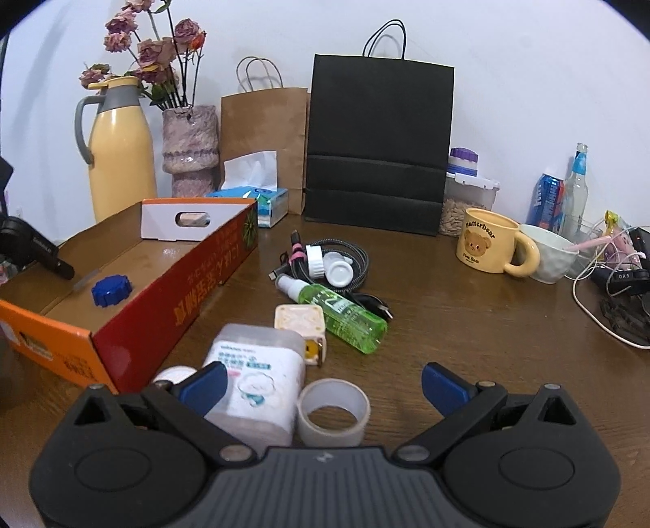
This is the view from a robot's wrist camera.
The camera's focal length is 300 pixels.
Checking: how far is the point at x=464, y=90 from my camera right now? approx. 48.3 cm
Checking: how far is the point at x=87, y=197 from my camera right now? approx. 79.7 cm
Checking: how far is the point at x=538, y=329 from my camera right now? approx. 29.6 cm
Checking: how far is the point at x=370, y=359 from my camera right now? approx. 25.3 cm
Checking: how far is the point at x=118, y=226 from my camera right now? approx. 39.7 cm
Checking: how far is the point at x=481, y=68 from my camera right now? approx. 44.6 cm
